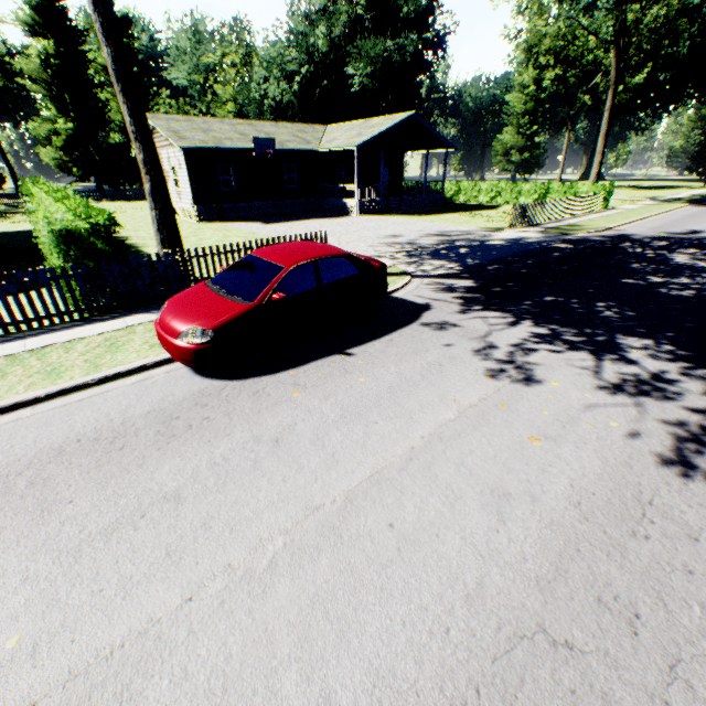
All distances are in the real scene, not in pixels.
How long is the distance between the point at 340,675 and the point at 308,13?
55061 mm

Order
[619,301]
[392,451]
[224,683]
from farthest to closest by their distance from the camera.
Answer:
1. [619,301]
2. [392,451]
3. [224,683]

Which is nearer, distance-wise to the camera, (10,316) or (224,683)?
(224,683)

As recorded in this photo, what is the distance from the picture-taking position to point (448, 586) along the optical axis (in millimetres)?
2916

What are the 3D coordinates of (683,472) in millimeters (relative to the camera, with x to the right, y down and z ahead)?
(3705, 1342, 3959)

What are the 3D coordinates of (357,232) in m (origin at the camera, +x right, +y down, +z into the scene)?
(0.28, -6.71, 19.61)

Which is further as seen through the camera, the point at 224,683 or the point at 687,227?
the point at 687,227

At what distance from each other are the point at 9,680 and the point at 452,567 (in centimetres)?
330

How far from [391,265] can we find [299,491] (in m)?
9.82

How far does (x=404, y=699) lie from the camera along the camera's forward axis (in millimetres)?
2295

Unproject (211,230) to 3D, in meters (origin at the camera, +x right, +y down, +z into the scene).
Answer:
(-8.53, -7.40, 21.23)

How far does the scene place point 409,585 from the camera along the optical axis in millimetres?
2928

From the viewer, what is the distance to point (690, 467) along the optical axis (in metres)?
4.03

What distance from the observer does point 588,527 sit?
337 cm

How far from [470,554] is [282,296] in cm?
461

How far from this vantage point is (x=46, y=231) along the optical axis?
8406 millimetres

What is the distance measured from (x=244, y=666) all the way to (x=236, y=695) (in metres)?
0.15

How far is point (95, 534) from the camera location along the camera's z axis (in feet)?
11.1

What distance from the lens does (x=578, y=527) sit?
337cm

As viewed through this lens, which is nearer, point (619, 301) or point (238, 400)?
point (238, 400)

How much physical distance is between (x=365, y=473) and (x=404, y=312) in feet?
17.1

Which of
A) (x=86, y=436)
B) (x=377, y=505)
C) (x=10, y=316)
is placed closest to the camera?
(x=377, y=505)

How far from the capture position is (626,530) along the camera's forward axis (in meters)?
3.35
